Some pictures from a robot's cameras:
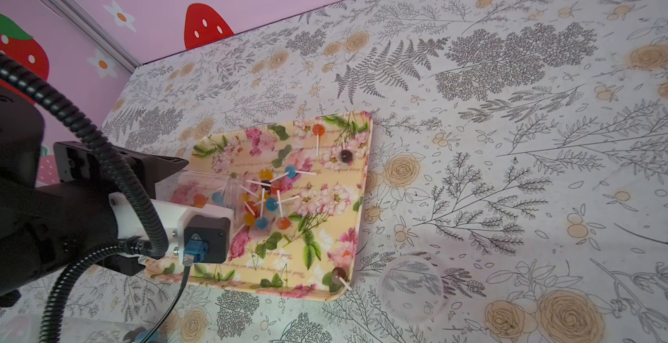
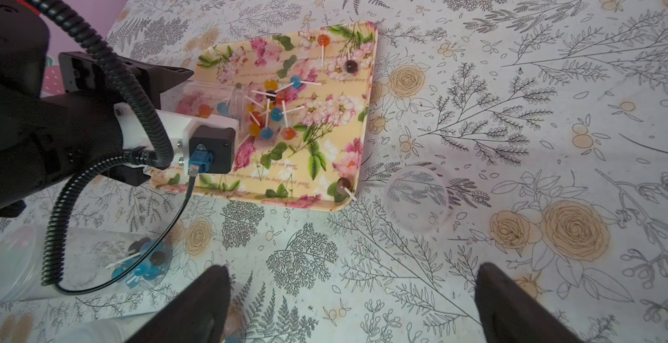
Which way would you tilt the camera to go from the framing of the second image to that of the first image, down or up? Up.
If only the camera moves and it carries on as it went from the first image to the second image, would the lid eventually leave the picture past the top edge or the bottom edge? The top edge.
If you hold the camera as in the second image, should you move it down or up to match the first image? Up.
